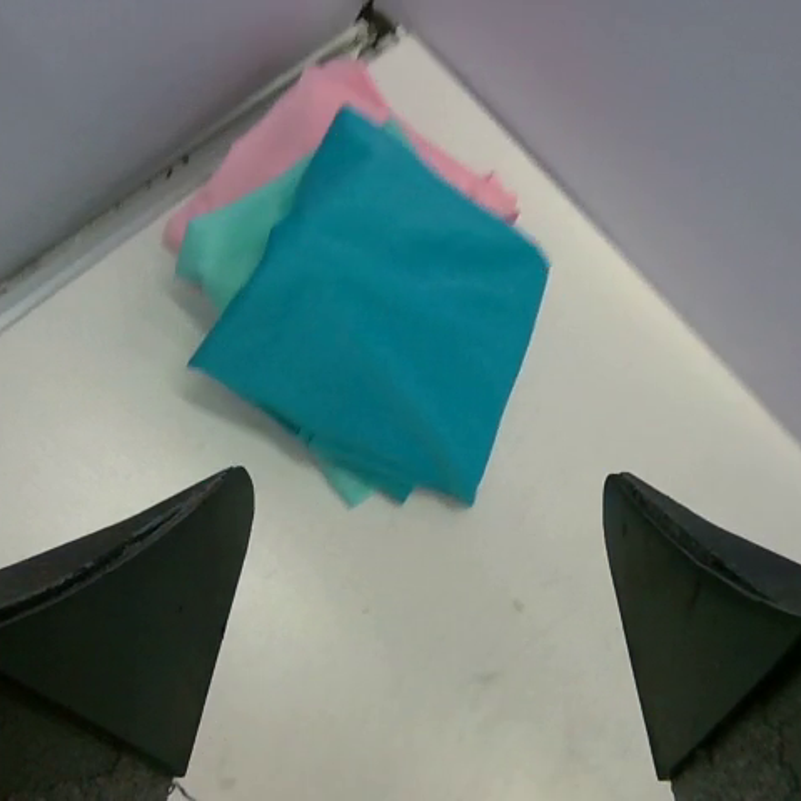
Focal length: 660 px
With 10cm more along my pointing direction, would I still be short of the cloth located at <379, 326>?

Yes.

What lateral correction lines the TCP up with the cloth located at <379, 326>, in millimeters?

From here, 46mm left.

